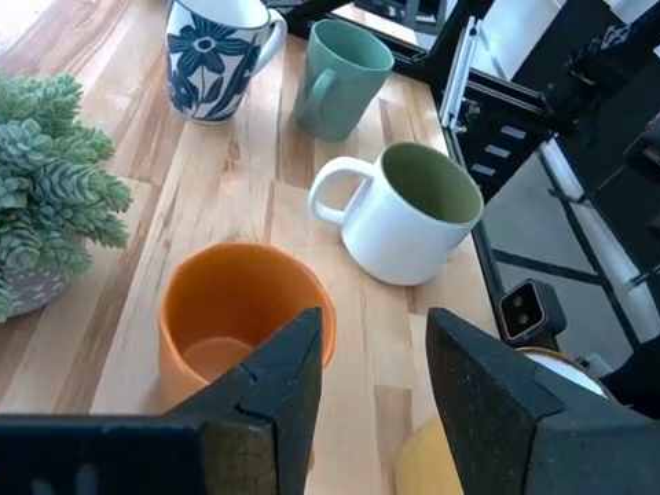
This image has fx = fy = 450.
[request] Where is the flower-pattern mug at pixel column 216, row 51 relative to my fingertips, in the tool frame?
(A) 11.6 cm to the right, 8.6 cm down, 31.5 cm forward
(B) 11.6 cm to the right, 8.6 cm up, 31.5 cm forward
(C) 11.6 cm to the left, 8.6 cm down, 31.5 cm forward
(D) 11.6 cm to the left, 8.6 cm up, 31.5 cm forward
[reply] (D)
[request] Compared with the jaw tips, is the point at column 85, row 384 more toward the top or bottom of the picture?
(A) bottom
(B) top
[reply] (A)
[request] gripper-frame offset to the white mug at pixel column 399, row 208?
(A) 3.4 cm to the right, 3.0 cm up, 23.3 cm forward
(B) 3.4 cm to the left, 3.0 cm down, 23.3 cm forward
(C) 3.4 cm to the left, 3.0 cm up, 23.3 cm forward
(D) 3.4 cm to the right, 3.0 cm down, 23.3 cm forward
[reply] (D)
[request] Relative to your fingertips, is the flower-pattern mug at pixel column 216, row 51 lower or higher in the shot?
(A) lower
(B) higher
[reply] (B)
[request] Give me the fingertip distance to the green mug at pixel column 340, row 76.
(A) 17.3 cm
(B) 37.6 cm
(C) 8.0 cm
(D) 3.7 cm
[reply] (B)
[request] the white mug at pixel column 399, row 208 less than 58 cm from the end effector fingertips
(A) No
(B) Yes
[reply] (B)
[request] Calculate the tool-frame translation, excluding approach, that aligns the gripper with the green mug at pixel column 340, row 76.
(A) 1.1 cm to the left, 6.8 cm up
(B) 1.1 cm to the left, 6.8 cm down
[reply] (A)
